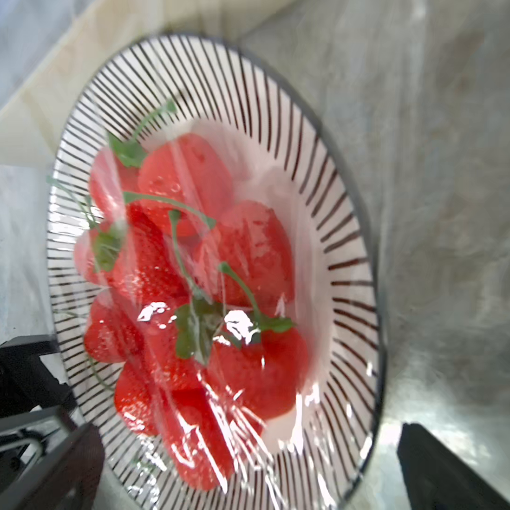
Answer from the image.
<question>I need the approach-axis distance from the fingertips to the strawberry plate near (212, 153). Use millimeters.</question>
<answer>79 millimeters</answer>
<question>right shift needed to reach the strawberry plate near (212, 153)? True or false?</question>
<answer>false</answer>
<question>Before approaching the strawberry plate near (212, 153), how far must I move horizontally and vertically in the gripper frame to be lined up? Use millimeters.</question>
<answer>21 millimeters left; 67 millimeters up</answer>
